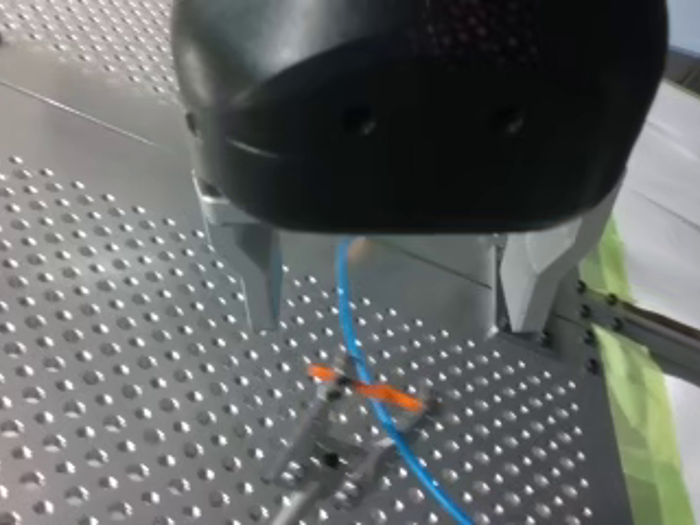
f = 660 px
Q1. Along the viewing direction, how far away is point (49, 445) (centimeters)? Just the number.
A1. 30.7

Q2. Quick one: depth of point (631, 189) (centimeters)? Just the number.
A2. 73.8

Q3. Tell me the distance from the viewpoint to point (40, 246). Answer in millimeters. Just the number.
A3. 379

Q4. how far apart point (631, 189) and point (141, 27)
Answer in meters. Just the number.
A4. 0.529

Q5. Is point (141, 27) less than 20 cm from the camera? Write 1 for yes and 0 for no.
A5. 0

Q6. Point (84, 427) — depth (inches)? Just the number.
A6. 12.4

